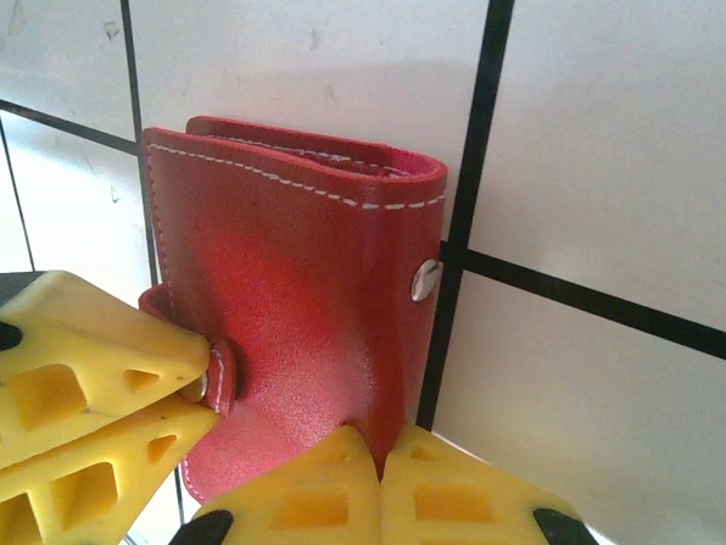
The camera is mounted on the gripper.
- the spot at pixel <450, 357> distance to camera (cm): 9.3
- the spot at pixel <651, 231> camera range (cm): 6.6
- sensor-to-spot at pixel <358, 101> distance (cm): 8.9
